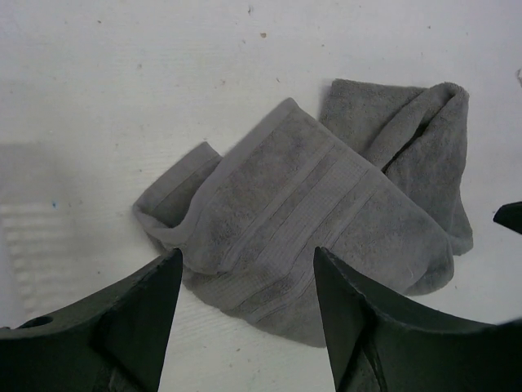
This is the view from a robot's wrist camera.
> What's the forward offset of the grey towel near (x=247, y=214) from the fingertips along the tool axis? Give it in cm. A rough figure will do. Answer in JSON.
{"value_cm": 11}
